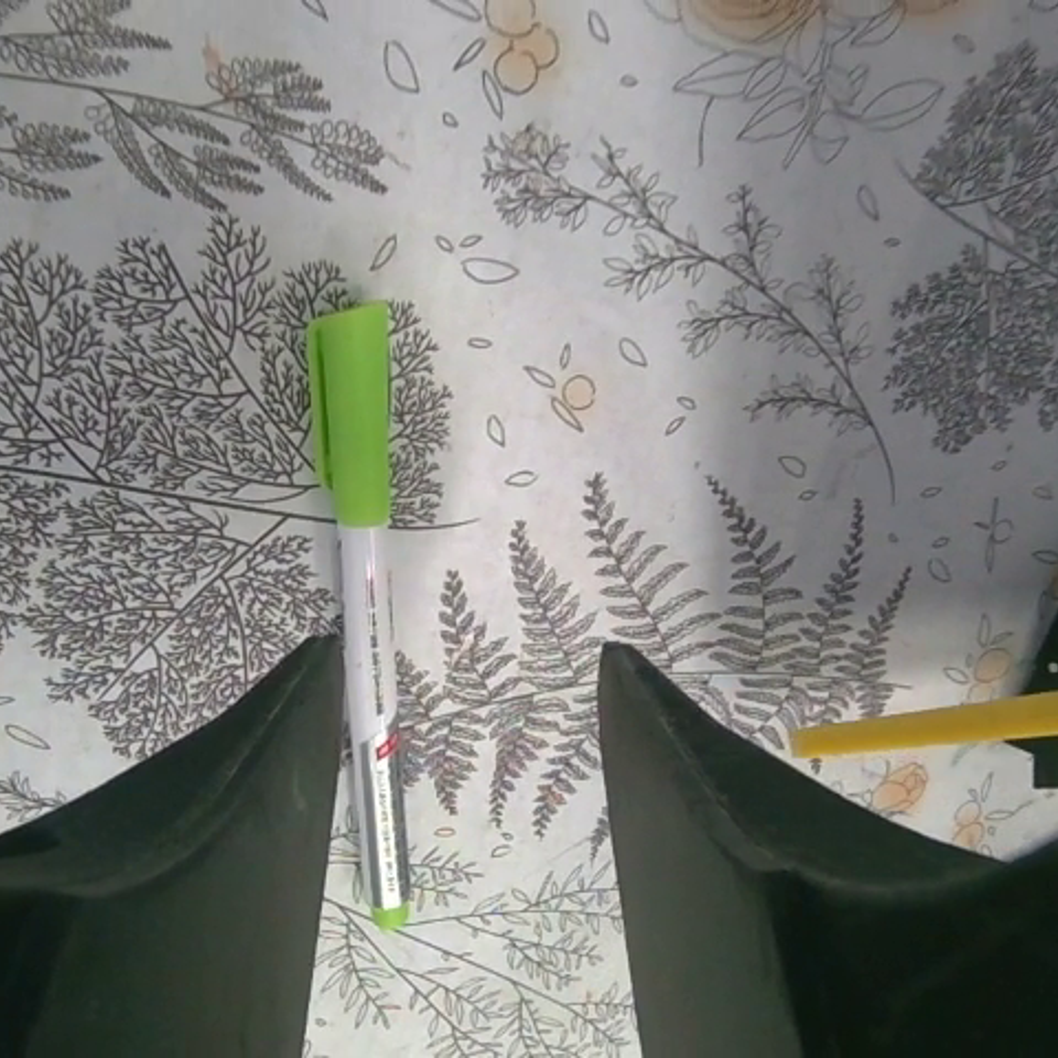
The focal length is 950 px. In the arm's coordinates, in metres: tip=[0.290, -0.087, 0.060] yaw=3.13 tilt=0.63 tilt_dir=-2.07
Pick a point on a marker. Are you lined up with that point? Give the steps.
Marker: pixel (344, 347)
Where the gripper would land if lowered straight down: (396, 554)
Gap right in the image ≈ -0.011 m
Gap up in the image ≈ 0.044 m
Image right, in the arm's axes = (cos(yaw), sin(yaw)) = (cos(3.13), sin(3.13)) = (-1.000, 0.012)
Image up, in the arm's axes = (-sin(yaw), cos(yaw)) = (-0.012, -1.000)
Move = gap right * image right + gap up * image up = -0.011 * (-1.000, 0.012) + 0.044 * (-0.012, -1.000) = (0.010, -0.044) m
Goal = tip + move = (0.290, -0.087) + (0.010, -0.044) = (0.300, -0.131) m
Distance to move = sqrt(0.010^2 + (-0.044)^2) = 0.045 m
Lined up (within 0.02 m)? 0.045 >= 0.02, so no
